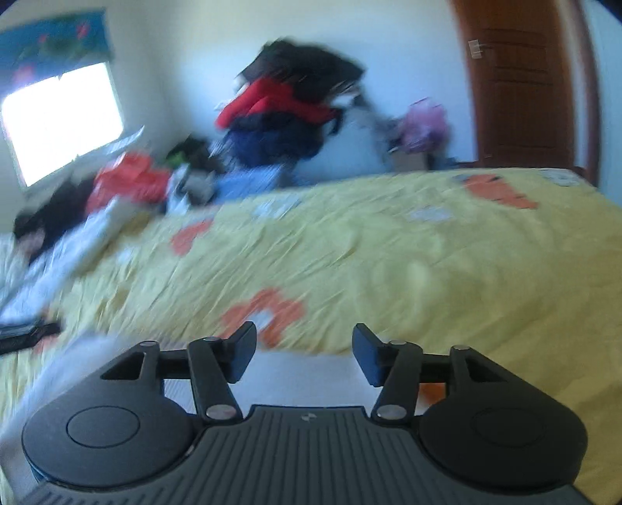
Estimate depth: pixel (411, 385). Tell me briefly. Estimated at 2.6 inches.
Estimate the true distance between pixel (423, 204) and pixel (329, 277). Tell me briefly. It's about 8.1 inches.
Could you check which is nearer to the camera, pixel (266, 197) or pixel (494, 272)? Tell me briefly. Pixel (494, 272) is nearer the lens.
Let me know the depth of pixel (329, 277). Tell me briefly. About 13.0 inches.
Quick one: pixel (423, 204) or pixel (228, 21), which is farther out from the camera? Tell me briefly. Pixel (228, 21) sits farther back.
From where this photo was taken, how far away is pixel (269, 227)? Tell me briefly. It's roughly 18.6 inches from the lens.
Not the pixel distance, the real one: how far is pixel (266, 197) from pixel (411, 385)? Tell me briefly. Best guess: 23.1 inches.
